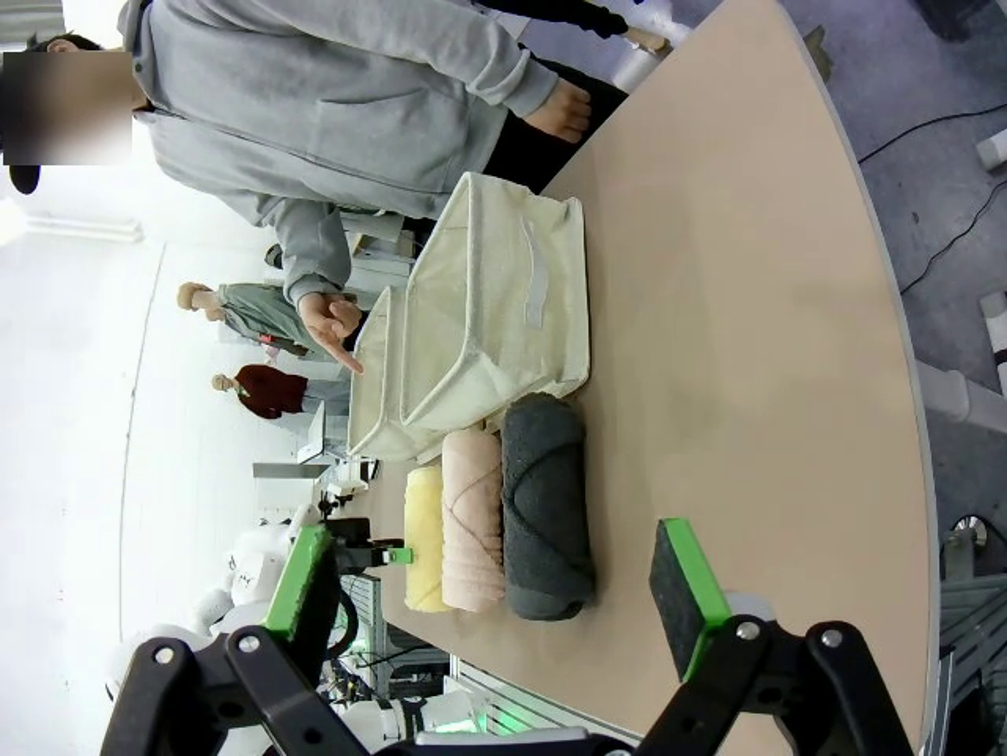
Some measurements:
### Does the width of the dark grey towel at pixel <546, 547> fall short of 13 cm? Answer yes or no.
Yes.

### If someone dragged the yellow towel at pixel <425, 526> to the dark grey towel at pixel <546, 547>, would that drag bring the object closer to the camera or farther from it?
Closer.

### Considering the location of the dark grey towel at pixel <546, 547>, what displacement along the camera's left/right, up/down and forward/back would the pink towel at pixel <474, 586> need to reach it? Round it.
7 cm to the right; 9 cm up; 15 cm back.

